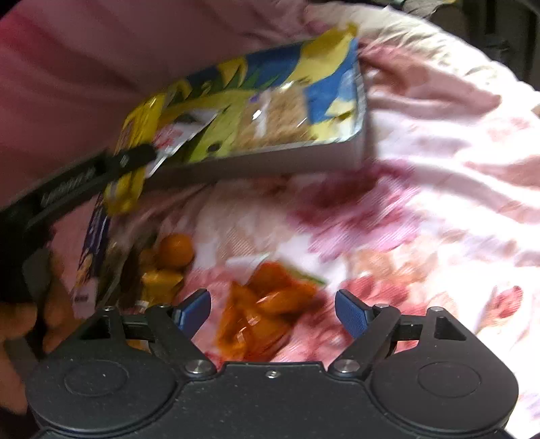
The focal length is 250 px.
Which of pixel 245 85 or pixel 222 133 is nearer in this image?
pixel 222 133

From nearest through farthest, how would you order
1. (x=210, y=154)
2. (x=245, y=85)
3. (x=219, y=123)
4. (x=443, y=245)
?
(x=443, y=245) < (x=210, y=154) < (x=219, y=123) < (x=245, y=85)

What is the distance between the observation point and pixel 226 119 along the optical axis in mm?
307

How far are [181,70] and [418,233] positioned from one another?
50.1 centimetres

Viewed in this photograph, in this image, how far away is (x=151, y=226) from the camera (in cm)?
25.7

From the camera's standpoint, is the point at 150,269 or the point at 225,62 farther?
the point at 225,62

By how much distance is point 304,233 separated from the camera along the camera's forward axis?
8.10 inches

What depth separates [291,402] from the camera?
4.5 centimetres

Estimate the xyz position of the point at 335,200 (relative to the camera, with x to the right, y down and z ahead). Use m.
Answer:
(0.054, -0.027, 0.213)

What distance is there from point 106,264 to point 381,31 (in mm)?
453

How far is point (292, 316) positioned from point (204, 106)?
33.3cm

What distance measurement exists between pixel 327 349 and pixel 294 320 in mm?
34

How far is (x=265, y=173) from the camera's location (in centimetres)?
22.2

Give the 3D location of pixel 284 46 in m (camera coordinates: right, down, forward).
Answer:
(0.017, -0.290, 0.316)

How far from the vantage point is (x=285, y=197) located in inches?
8.96

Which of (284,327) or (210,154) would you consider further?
(210,154)

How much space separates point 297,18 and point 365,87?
235 mm

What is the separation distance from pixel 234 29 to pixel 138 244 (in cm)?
42.0

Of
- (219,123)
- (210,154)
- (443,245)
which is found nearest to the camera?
(443,245)

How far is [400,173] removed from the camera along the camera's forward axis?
203 millimetres

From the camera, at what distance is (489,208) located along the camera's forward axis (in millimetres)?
165

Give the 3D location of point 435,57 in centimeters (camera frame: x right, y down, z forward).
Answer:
(19.0, -20.4, 19.5)

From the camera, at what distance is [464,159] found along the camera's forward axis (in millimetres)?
186
